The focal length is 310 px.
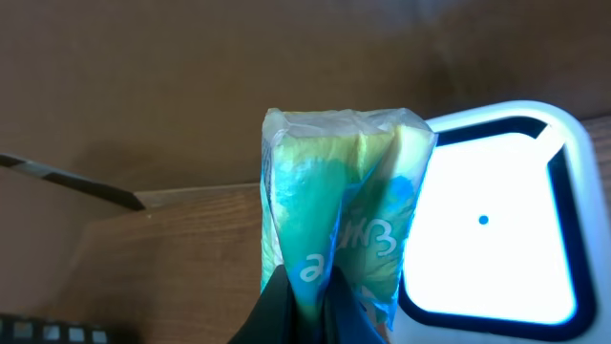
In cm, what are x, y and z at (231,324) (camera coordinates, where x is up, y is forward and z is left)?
(-14.6, 29.7, 7.2)

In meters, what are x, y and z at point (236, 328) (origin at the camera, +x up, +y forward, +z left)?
(-0.146, 0.290, 0.066)

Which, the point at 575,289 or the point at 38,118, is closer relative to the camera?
the point at 575,289

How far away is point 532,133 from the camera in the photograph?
0.396ft

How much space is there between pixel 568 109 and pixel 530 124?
0.308 ft

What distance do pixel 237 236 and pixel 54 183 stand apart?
512 millimetres

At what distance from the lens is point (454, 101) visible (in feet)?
0.62

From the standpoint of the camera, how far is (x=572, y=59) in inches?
5.87

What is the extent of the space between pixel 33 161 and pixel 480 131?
0.68 m

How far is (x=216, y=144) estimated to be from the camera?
1.018 feet

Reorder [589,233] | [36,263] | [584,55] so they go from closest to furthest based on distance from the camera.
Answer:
[589,233] → [584,55] → [36,263]

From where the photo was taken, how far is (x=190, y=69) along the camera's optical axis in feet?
0.67

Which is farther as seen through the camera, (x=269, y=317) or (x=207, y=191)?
(x=207, y=191)

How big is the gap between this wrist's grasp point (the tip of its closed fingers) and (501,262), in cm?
8.4

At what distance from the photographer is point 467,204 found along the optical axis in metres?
0.13

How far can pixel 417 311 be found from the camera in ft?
0.46

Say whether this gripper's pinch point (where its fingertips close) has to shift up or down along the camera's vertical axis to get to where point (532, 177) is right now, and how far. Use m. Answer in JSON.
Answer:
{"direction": "up", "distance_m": 0.032}

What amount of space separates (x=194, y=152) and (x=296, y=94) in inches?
7.03

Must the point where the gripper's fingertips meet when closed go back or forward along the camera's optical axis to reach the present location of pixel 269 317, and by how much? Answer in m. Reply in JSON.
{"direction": "back", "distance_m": 0.032}

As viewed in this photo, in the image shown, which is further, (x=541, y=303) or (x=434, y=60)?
(x=434, y=60)

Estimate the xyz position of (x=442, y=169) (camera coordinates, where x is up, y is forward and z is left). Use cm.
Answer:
(0.1, 14.1, -6.2)

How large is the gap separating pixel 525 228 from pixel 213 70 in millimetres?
188

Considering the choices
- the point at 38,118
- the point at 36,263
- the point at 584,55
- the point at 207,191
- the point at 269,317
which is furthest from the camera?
the point at 36,263

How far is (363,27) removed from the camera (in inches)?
5.90

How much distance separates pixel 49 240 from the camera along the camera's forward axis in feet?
2.00

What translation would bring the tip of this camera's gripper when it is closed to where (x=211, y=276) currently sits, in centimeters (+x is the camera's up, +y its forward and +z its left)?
(-8.1, 24.6, 10.4)

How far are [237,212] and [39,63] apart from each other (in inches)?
8.53
